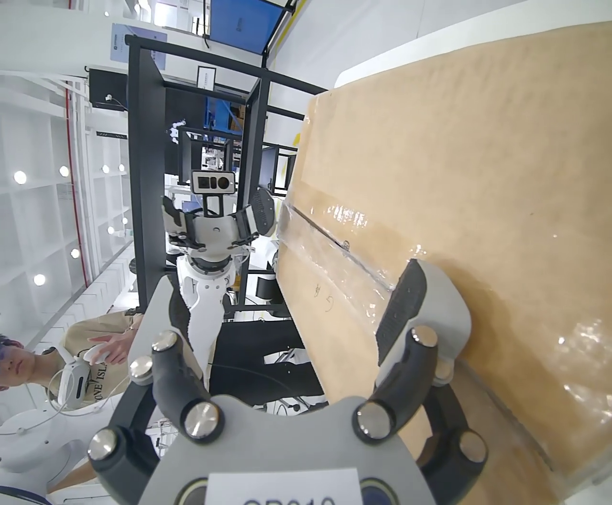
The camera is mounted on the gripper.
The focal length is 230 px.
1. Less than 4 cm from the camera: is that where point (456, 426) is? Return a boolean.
False
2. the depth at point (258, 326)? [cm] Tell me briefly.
Point (258, 326) sits 105 cm from the camera.
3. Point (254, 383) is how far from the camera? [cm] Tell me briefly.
Looking through the camera, point (254, 383) is about 89 cm away.
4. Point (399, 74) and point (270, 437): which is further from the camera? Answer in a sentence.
When point (399, 74) and point (270, 437) are compared by camera distance, the farther is point (399, 74).
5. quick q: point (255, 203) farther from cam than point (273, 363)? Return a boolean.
False
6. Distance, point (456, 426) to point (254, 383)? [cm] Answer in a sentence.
The real-world distance between point (456, 426) and point (254, 383) is approximately 97 cm.
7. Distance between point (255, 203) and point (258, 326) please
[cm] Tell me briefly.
As the crow flies, point (255, 203) to point (258, 326) is 85 cm.
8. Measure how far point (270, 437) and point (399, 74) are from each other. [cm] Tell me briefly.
As the crow flies, point (270, 437) to point (399, 74) is 17 cm.
